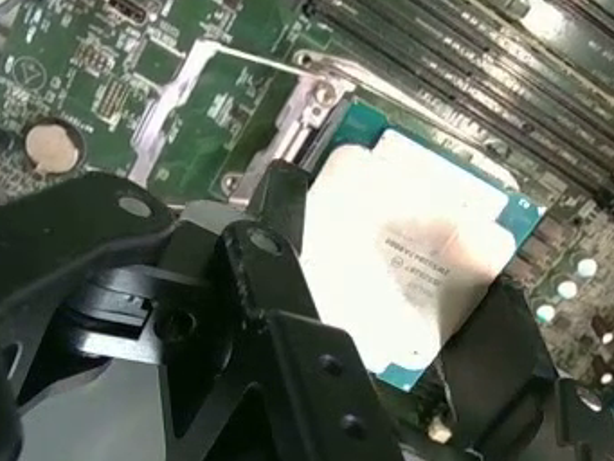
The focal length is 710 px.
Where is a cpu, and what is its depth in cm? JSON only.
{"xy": [398, 249], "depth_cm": 14.3}
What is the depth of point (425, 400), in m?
0.333
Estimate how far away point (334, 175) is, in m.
0.136
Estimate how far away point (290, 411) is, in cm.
7.8
